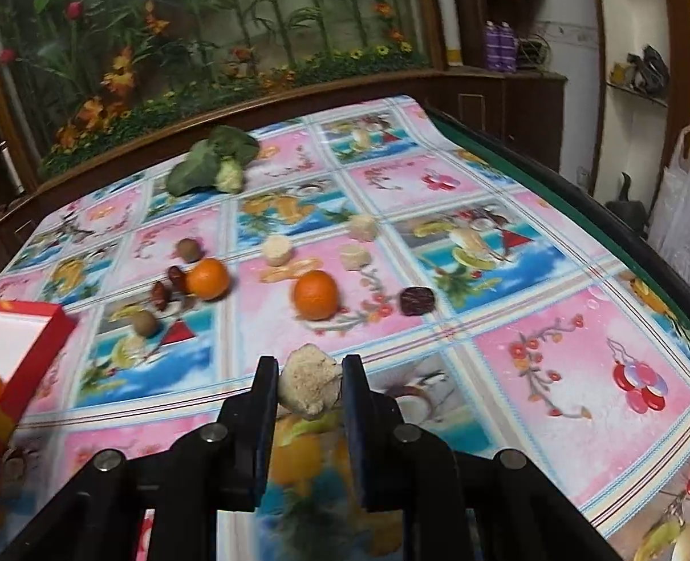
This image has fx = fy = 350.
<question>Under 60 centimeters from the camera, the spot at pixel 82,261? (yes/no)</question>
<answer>yes</answer>
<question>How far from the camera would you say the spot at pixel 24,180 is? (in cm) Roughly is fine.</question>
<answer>about 93 centimeters</answer>
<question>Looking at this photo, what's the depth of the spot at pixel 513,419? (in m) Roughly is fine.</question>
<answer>about 0.16 meters</answer>
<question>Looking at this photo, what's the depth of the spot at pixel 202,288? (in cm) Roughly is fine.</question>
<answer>about 24 centimeters</answer>
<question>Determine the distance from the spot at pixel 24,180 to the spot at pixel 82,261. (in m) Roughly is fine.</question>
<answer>about 1.18 meters</answer>
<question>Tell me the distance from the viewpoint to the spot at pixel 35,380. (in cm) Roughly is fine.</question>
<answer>about 20 centimeters</answer>
